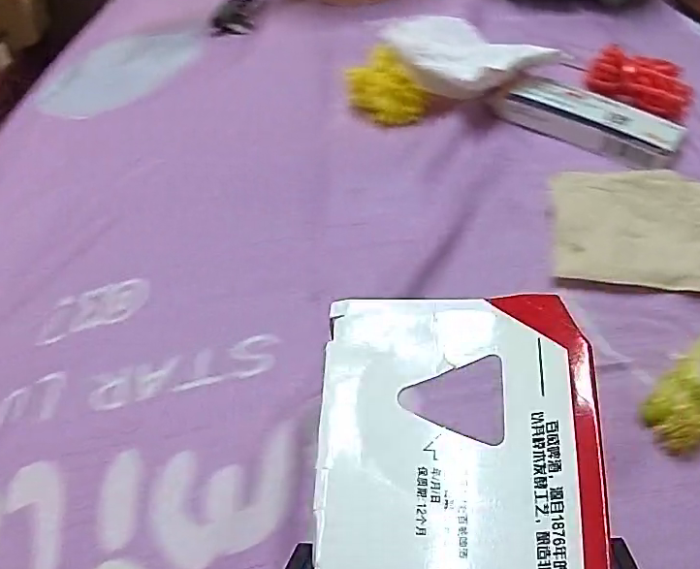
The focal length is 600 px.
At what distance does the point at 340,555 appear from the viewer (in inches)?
4.03

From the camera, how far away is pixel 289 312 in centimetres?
25.9

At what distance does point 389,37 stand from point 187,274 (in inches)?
7.13

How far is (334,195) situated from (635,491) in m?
0.207

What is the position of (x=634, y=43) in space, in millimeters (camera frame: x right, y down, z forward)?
(221, -212, 429)

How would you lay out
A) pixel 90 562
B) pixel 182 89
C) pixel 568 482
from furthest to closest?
1. pixel 182 89
2. pixel 90 562
3. pixel 568 482

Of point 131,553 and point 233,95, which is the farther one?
point 233,95

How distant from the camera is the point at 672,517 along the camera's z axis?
17.0cm

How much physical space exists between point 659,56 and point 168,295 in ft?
1.322

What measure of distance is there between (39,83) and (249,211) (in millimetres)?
364

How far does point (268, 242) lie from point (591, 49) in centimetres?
29.8

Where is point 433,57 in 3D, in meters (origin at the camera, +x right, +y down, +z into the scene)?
(0.044, -0.135, 0.331)

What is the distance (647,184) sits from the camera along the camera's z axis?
27.9cm

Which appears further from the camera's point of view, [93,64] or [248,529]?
[93,64]

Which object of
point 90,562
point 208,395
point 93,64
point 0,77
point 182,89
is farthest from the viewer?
point 0,77

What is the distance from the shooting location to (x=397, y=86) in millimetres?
345

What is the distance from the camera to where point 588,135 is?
0.312 metres

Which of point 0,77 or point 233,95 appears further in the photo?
point 0,77

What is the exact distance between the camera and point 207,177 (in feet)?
1.126

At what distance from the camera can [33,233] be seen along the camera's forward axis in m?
0.339

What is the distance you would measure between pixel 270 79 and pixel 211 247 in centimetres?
18.7

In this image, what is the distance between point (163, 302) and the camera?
0.907ft

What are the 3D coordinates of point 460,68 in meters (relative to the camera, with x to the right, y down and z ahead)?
(0.057, -0.125, 0.322)
